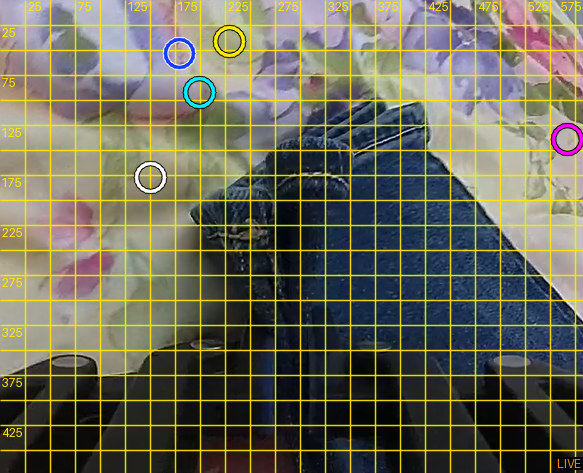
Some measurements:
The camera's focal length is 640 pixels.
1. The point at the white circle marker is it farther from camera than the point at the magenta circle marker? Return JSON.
{"result": false}
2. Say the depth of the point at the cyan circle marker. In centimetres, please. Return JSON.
{"result_cm": 20.3}
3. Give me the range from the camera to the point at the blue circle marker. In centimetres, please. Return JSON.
{"result_cm": 20.3}
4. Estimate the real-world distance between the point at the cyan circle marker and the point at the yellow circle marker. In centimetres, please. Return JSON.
{"result_cm": 3.3}
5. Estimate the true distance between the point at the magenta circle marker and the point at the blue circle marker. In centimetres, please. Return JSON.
{"result_cm": 28.7}
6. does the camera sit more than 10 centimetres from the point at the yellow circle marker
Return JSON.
{"result": true}
